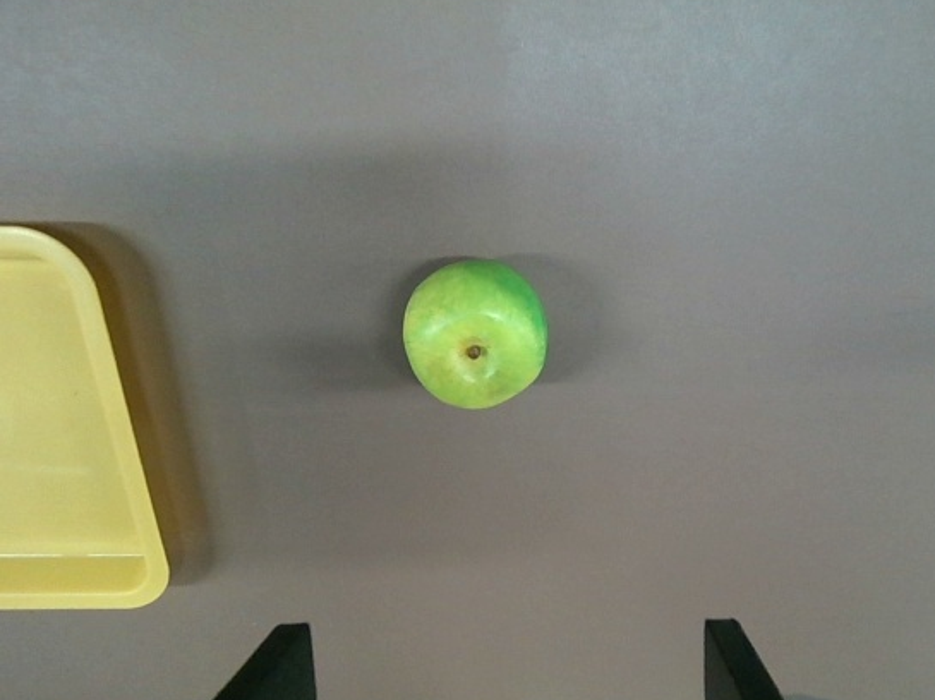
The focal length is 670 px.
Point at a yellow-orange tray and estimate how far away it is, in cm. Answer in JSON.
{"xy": [78, 579], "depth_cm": 46.5}
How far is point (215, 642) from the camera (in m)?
0.52
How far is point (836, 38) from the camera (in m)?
0.35
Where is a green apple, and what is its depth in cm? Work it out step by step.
Pixel: (476, 333)
Edges: (447, 264), (502, 401)
Span in the image = √((502 - 447)² + (401 - 264)²) = 148 px
True span ≈ 8.0 cm
Depth = focal length · true span / span in the image = 670 · 8.0 / 148 = 36.2 cm
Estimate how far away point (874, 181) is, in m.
0.38
